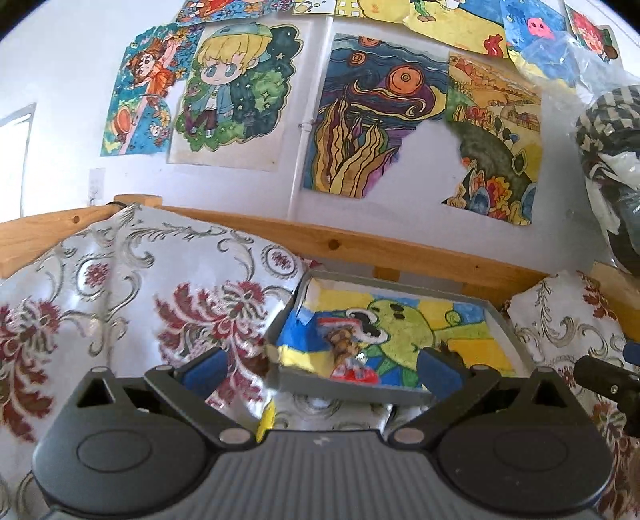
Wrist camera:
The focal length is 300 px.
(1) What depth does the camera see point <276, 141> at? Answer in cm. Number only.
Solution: 55.1
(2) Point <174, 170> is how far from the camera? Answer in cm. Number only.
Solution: 57.2
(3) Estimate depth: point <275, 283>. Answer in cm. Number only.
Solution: 41.7
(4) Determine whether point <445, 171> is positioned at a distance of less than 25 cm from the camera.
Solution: No
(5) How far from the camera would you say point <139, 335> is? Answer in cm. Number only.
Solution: 25.3
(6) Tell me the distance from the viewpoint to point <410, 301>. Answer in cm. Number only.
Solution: 51.5
